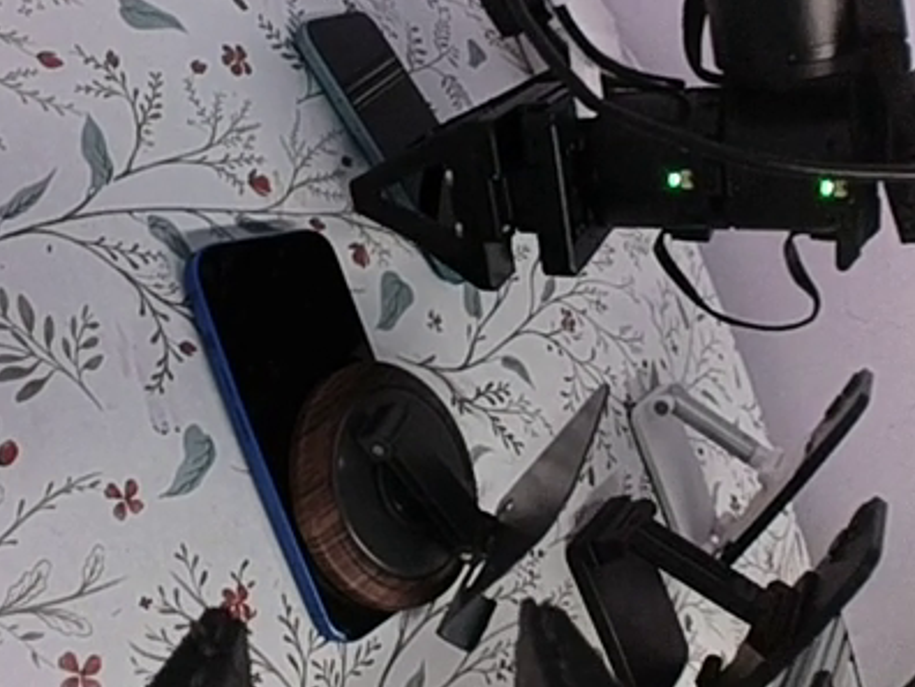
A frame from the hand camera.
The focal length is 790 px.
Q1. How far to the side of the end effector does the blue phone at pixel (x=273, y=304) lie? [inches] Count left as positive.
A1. 1.5

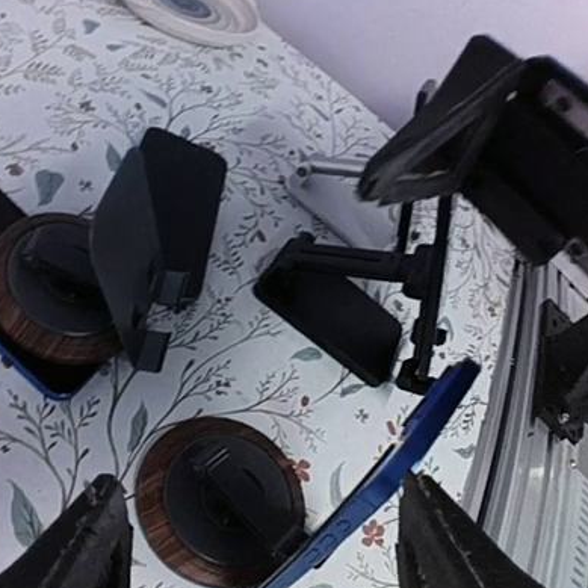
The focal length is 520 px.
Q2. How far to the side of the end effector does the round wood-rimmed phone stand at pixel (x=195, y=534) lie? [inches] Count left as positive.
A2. 1.3

